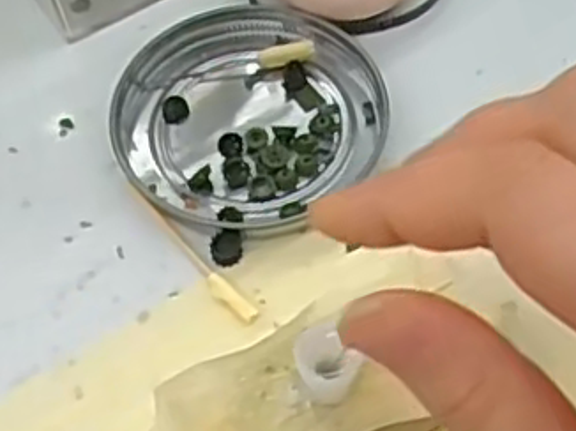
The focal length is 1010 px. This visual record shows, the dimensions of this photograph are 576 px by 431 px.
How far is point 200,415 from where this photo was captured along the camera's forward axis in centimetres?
22.1

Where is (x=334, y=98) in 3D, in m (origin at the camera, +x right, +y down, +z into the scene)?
(0.014, -0.036, 0.310)

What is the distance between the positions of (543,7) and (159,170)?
5.33 inches

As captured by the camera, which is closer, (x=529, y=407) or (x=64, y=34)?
(x=529, y=407)

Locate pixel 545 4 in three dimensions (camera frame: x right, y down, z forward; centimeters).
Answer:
(8.4, -6.9, 32.7)

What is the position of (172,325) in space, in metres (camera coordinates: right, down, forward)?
(-0.031, 0.030, 0.275)

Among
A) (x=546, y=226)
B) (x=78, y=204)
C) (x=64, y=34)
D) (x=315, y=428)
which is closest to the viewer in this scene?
(x=546, y=226)

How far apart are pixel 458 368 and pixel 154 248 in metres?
0.139

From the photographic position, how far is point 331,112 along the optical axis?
0.307 m

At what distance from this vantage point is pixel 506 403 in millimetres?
163

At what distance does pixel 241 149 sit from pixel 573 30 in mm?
115

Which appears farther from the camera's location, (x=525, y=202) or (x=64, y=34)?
(x=64, y=34)

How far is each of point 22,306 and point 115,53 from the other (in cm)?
9.0

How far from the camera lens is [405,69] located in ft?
1.034

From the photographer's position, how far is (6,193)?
29.9 cm

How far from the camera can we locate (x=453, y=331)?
16.4 centimetres

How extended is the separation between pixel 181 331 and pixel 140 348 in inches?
0.46

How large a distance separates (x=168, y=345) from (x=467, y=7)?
0.148 meters

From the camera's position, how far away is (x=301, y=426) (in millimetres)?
224

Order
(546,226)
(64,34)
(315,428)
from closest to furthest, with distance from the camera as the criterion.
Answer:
(546,226) < (315,428) < (64,34)

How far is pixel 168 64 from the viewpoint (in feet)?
1.045

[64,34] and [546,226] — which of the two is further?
[64,34]

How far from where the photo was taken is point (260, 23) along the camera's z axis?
32.1cm
